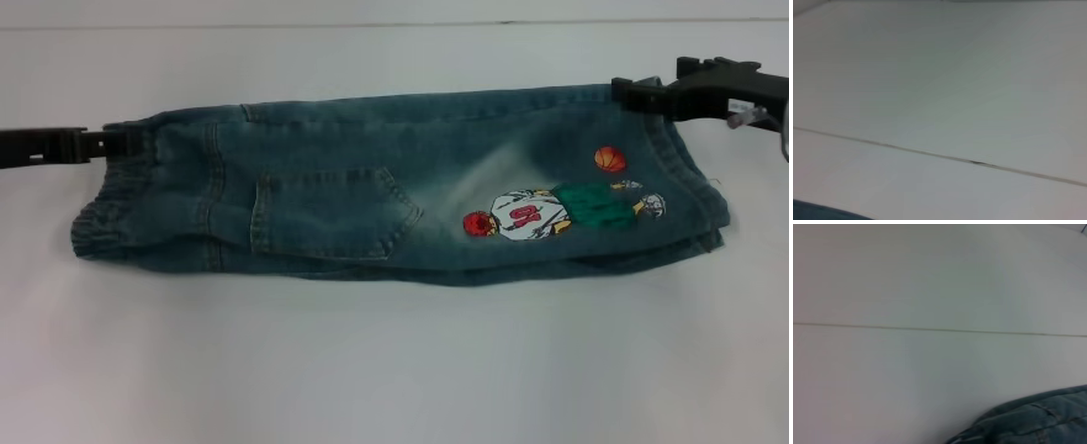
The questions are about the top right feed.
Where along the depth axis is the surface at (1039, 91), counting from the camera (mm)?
472 mm
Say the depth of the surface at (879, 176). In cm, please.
37.0 cm
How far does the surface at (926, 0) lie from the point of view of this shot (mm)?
923 mm
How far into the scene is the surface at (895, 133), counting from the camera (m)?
0.437 m
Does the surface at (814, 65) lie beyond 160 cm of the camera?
no
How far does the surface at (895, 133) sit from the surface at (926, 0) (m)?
0.577 m
